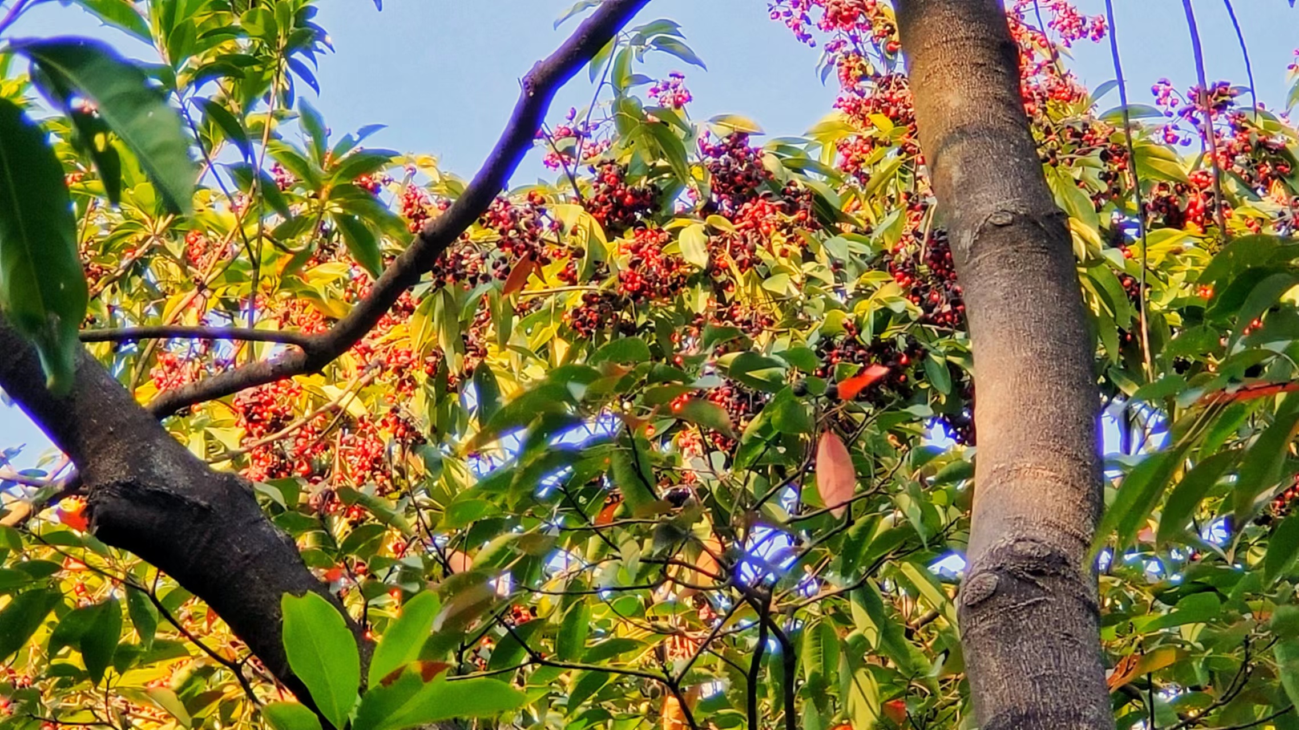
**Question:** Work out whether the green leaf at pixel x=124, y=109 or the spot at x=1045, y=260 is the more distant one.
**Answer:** the spot at x=1045, y=260

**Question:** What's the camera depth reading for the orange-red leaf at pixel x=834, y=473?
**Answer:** about 1.78 meters

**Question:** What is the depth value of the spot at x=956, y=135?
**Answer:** about 1.59 meters

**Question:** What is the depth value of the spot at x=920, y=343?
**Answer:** about 2.52 meters

